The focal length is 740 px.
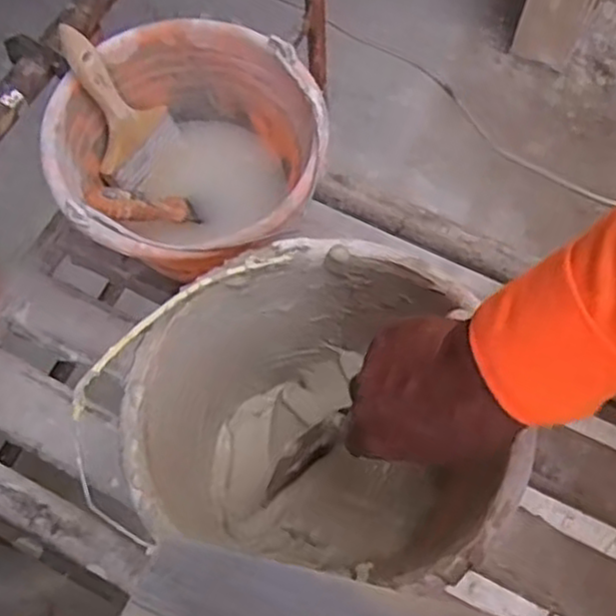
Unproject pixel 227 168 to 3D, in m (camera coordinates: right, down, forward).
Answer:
(-0.083, -0.144, 0.764)

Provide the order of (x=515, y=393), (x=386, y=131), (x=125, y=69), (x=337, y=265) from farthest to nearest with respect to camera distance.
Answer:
(x=386, y=131) → (x=125, y=69) → (x=337, y=265) → (x=515, y=393)

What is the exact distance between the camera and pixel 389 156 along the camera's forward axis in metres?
1.840

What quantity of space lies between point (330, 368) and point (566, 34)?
1.563 m

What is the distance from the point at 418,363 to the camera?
0.426 metres

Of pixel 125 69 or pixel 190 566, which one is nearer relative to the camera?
pixel 190 566

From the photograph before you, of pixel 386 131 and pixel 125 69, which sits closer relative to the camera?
pixel 125 69

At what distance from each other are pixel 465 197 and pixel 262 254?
140.3 centimetres

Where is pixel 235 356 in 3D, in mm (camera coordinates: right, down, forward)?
(-63, 42, 647)

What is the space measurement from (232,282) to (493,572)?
1.145 ft

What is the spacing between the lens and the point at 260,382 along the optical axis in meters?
0.694

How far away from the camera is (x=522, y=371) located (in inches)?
14.21

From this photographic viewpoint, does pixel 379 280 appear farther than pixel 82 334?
No

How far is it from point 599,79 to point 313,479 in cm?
170.8

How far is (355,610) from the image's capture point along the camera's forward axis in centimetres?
37.1

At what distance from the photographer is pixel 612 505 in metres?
0.672

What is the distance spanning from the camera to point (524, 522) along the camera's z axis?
2.180ft

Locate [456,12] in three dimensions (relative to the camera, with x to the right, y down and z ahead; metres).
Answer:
(0.391, -0.779, 1.959)

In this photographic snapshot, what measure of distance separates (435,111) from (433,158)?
0.372 ft

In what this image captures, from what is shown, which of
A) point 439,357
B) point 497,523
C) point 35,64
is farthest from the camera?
point 35,64

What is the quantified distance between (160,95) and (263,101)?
10.9 centimetres

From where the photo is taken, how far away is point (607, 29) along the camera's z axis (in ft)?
6.564

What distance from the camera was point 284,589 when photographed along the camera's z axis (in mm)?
379
